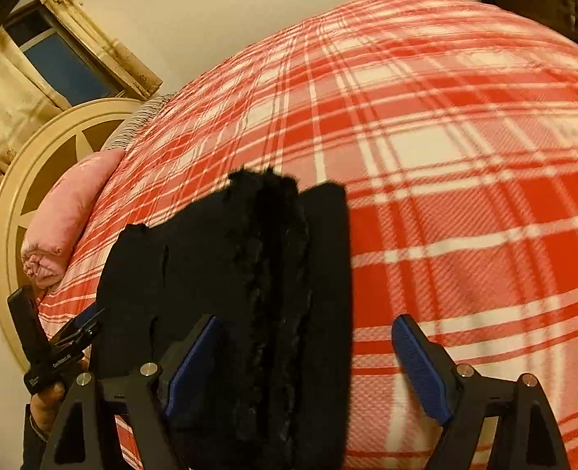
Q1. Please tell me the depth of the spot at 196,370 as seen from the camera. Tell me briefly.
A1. Approximately 8.4 centimeters.

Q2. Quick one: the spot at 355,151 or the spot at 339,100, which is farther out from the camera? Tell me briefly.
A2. The spot at 339,100 is farther.

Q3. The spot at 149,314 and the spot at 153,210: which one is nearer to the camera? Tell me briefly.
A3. Pretty sure it's the spot at 149,314.

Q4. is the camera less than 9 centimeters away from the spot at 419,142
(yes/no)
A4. no

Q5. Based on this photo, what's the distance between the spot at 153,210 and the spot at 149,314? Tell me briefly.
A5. Estimated: 19.0 centimeters.

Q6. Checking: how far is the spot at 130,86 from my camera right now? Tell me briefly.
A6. It's about 122.2 centimeters away.

